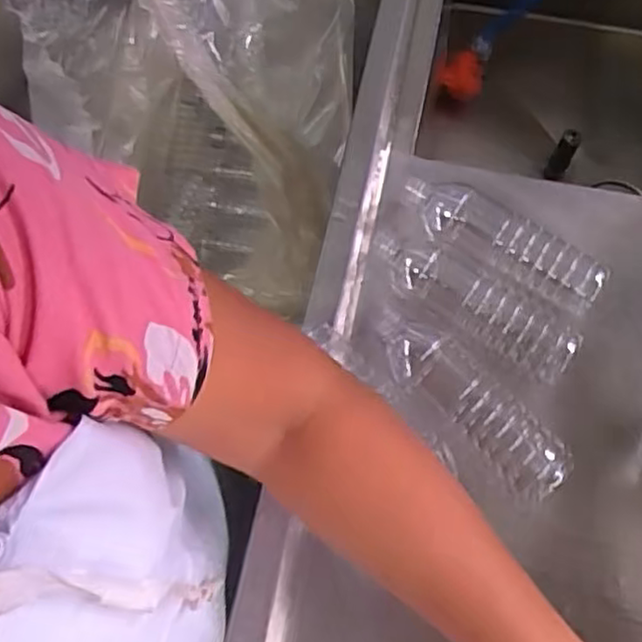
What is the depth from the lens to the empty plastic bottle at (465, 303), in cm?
53.0
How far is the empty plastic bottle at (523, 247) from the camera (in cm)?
55.1
